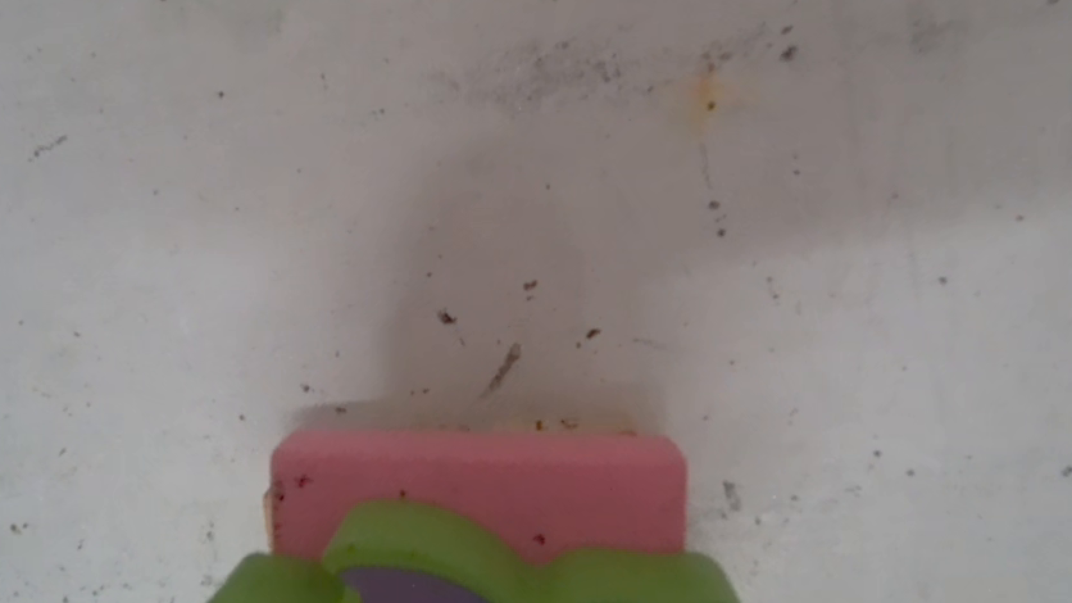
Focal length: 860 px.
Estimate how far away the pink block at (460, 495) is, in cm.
12.4
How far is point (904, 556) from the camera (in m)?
0.166
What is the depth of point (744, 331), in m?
0.162
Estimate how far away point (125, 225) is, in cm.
16.5
